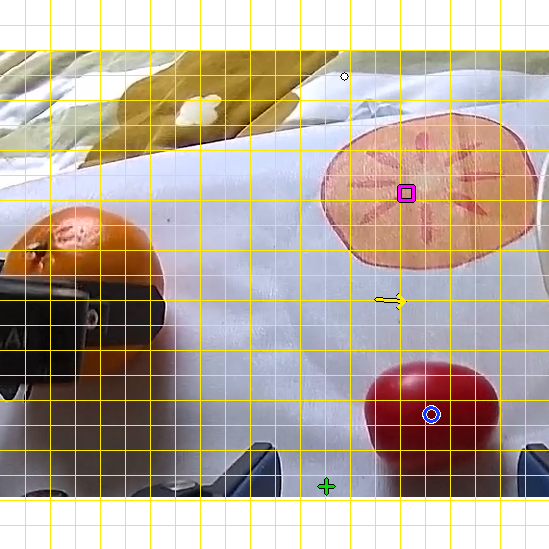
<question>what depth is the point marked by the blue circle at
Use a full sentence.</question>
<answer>Relative to the camera, the point marked by the blue circle sits at a depth of 150 mm.</answer>
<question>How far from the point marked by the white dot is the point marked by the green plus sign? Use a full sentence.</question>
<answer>Taking depth into account, the point marked by the green plus sign and the point marked by the white dot are 479 mm apart.</answer>
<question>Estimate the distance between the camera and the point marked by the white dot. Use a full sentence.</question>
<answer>The depth of the point marked by the white dot is 571 mm.</answer>
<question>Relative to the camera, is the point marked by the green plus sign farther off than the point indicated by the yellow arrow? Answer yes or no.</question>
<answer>no</answer>
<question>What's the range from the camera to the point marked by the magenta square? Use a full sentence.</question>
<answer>Along the camera's viewing axis, the point marked by the magenta square is 226 mm out.</answer>
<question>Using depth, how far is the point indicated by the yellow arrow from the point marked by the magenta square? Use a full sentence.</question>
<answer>The vector from the point indicated by the yellow arrow to the point marked by the magenta square has a length of 49 mm.</answer>
